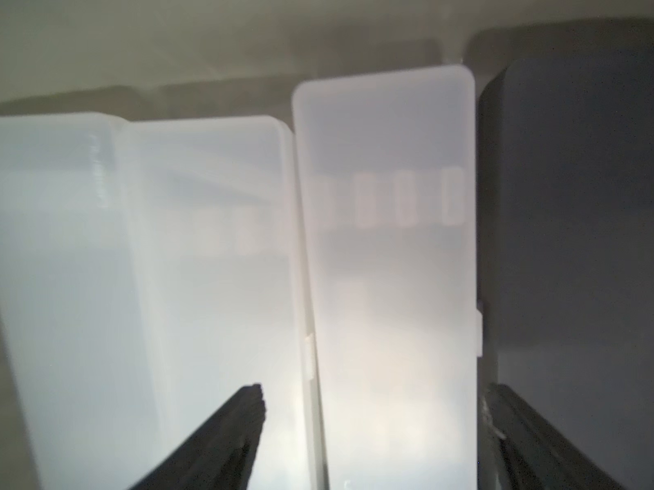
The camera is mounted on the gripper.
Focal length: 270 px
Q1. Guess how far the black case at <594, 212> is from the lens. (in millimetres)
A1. 100 mm

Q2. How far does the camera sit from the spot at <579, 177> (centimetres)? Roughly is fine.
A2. 10 cm

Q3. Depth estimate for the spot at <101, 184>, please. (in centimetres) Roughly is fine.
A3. 14 cm

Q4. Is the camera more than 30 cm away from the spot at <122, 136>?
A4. No

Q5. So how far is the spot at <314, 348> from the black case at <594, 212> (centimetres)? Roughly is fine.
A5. 14 cm

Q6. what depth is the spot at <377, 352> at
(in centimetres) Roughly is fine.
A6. 14 cm

